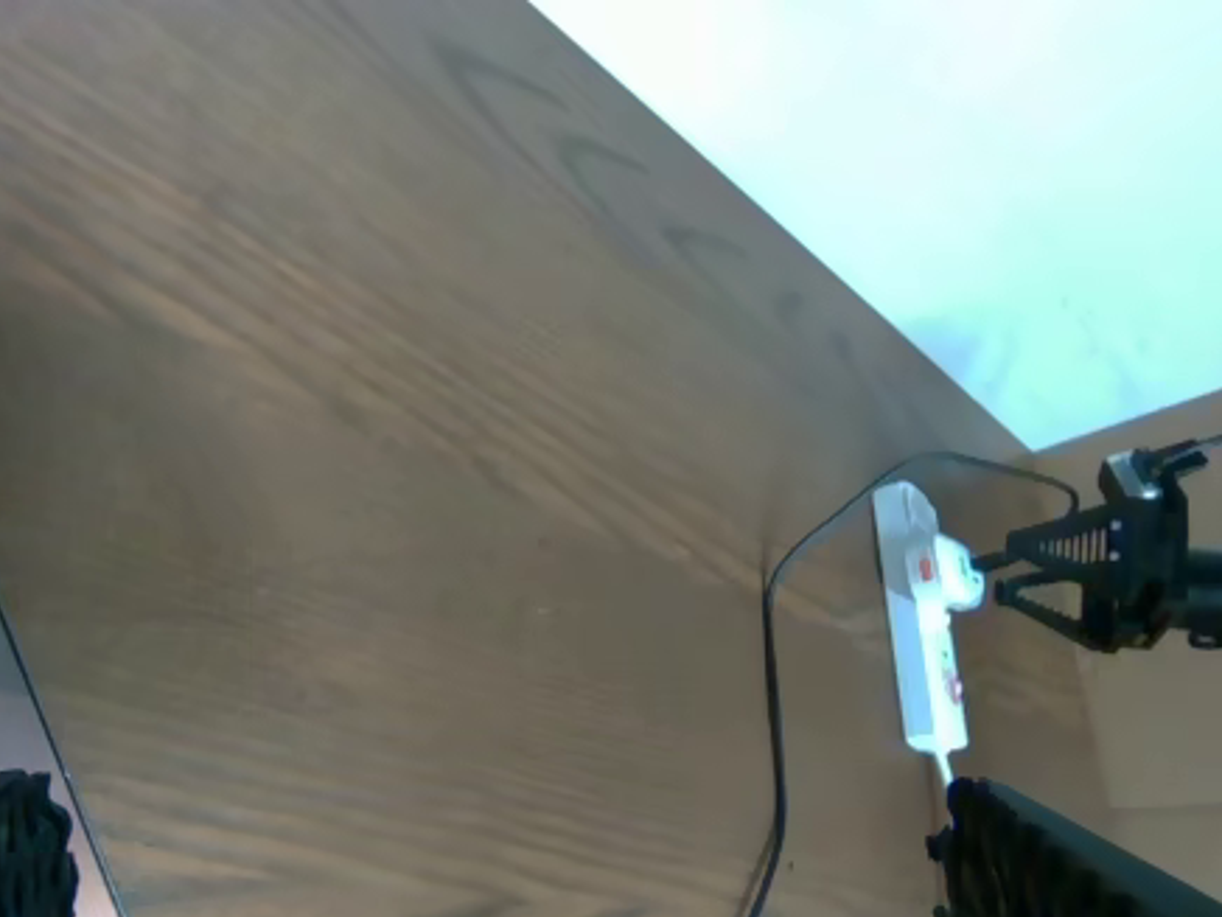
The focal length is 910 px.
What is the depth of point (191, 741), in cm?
30.1
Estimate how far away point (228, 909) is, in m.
0.294
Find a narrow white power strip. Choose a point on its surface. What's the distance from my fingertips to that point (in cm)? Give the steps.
Where the fingertips would meet: pixel (514, 829), depth ≈ 9.5 cm
Narrow white power strip: pixel (929, 576), depth ≈ 66.5 cm
Ahead = object depth − fingertip depth = 66.5 − 9.5 = 57.0 cm
Right of the fingertips ≈ 29.8 cm
Down from the fingertips ≈ 1.7 cm
Total distance = √(ahead² + right² + down²) = √(57.0² + 29.8² + 1.7²) = 64.3 cm
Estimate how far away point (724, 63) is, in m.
0.626
